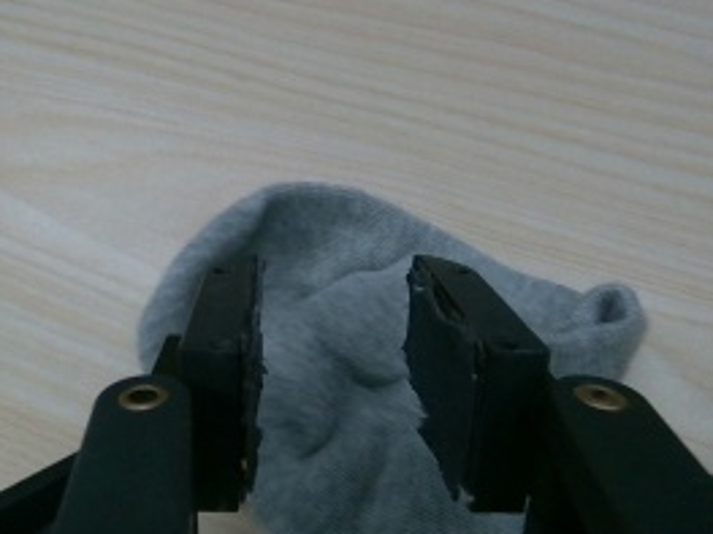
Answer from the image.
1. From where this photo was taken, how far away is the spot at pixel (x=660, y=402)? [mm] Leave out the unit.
139
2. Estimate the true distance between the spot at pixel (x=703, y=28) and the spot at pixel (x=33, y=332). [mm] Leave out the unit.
223
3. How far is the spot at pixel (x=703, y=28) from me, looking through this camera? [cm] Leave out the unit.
20.5
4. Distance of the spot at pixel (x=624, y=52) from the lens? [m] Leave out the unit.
0.197
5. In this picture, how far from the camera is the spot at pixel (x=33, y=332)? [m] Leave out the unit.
0.132
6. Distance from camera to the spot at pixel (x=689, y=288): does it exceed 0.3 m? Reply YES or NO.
NO
